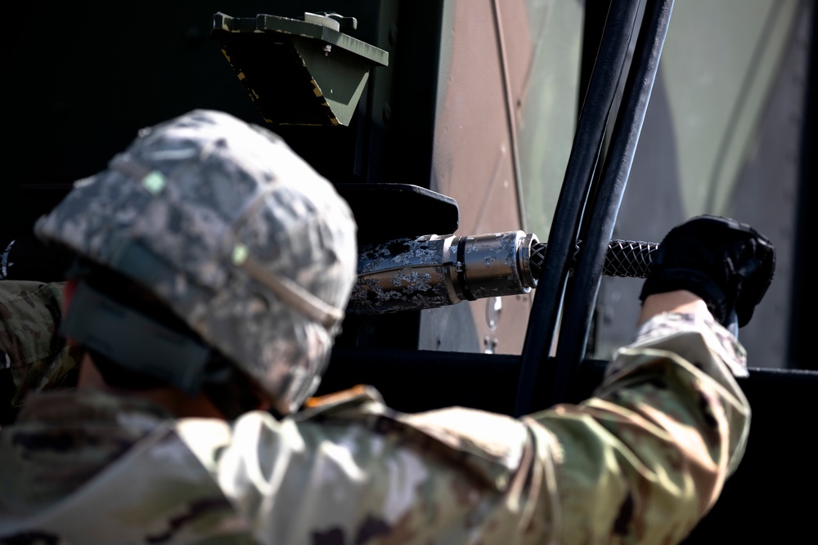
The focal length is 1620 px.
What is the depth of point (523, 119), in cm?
258.7
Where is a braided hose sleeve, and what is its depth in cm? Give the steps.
Pixel: (615, 258)
Edge pixels: (532, 258), (649, 256)
Size in the image = sqrt((649 - 532)^2 + (258 - 256)^2) = 117 px
Real size: about 13.2 cm
Distance from the camera = focal length * real size / size in the image = 1620 * 13.2 / 117 = 182.8 cm
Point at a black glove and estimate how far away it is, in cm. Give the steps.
Pixel: (714, 265)
Edge pixels: (652, 258), (771, 273)
Size in the image = sqrt((771 - 652)^2 + (273 - 258)^2) = 120 px
Real size: about 11.8 cm
Distance from the camera = focal length * real size / size in the image = 1620 * 11.8 / 120 = 159.3 cm
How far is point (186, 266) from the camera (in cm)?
137.0
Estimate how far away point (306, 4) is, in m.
2.184
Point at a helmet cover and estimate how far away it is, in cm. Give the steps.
Pixel: (224, 242)
Edge pixels: (114, 158), (337, 328)
Size in the image = sqrt((337 - 114)^2 + (328 - 158)^2) = 280 px
Real size: about 24.2 cm
Distance from the camera = focal length * real size / size in the image = 1620 * 24.2 / 280 = 140.0 cm
